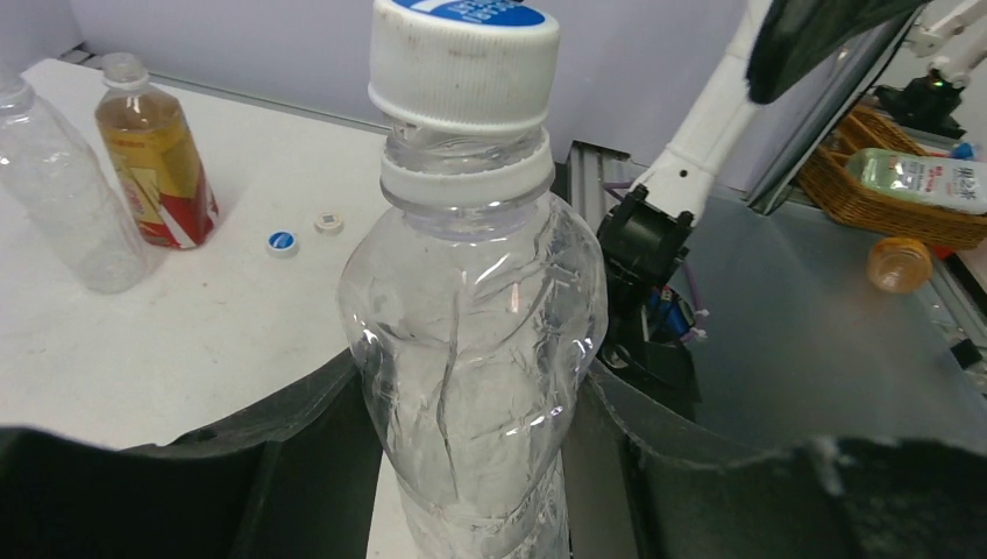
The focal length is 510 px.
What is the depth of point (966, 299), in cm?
70.4
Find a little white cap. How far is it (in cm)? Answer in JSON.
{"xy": [463, 55], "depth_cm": 6.8}
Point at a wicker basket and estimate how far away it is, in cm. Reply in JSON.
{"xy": [854, 204], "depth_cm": 74.7}
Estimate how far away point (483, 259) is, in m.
0.089
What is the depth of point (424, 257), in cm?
8.9
